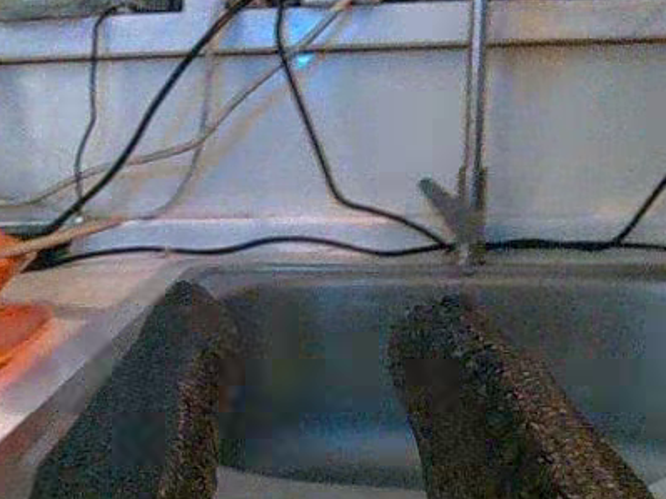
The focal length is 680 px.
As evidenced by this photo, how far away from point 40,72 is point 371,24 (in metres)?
0.337

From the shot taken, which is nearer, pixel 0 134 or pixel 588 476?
pixel 588 476

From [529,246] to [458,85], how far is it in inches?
6.79

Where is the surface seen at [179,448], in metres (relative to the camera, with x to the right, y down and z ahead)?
(-0.016, 0.020, 0.066)

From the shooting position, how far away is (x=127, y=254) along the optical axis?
0.667 m

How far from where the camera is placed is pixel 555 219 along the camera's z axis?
2.257 ft

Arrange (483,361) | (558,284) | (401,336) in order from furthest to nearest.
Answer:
(558,284), (401,336), (483,361)

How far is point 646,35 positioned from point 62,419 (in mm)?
586

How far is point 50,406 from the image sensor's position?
1.053 ft

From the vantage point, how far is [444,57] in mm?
651

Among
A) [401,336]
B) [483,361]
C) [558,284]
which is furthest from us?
[558,284]

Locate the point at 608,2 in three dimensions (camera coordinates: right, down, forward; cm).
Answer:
(24.2, -21.8, 61.9)

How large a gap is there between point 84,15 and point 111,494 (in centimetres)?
65.3

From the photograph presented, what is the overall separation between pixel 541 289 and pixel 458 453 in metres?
0.542

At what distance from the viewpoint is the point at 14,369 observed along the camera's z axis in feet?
1.218

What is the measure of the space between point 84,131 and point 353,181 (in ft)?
0.923

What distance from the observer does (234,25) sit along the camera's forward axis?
62.8cm

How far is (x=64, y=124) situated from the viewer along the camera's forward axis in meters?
0.671

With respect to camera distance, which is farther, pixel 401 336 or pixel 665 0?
pixel 665 0

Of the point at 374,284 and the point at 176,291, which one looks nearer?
the point at 176,291

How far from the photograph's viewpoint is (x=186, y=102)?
661 millimetres

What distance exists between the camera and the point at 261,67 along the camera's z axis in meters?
0.654

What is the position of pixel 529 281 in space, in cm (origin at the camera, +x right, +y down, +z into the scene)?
(17.1, 2.8, 60.1)
